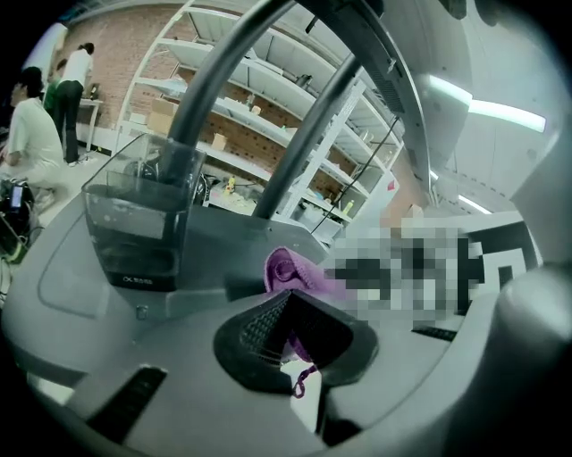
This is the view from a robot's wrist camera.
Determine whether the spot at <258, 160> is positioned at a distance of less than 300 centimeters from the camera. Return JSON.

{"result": true}

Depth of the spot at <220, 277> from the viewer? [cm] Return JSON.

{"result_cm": 13.2}

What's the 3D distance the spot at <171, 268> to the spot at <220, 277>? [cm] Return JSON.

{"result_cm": 5.8}

